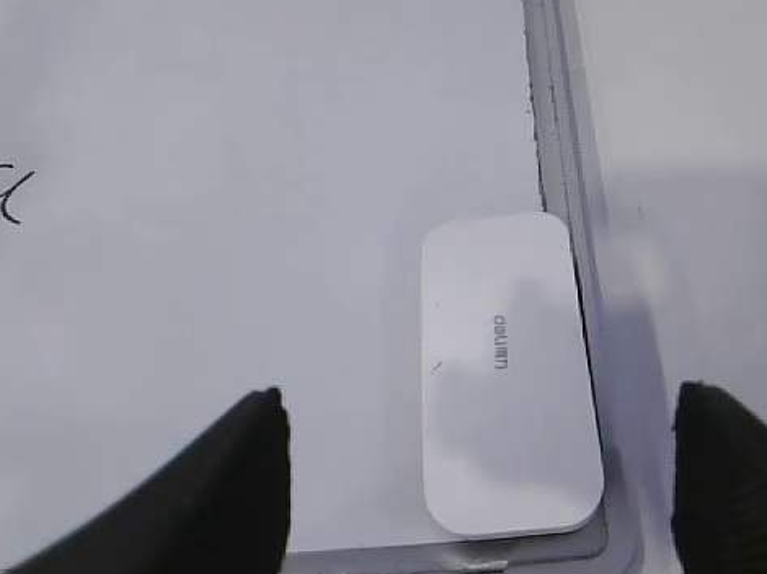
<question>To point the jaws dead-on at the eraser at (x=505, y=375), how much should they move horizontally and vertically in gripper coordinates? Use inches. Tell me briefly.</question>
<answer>Go 0.5 in to the right and 3.2 in down.</answer>
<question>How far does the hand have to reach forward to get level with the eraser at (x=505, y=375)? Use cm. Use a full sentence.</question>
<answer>The forward offset of the eraser at (x=505, y=375) from the gripper's fingertips along the approach axis is 14.6 cm.</answer>
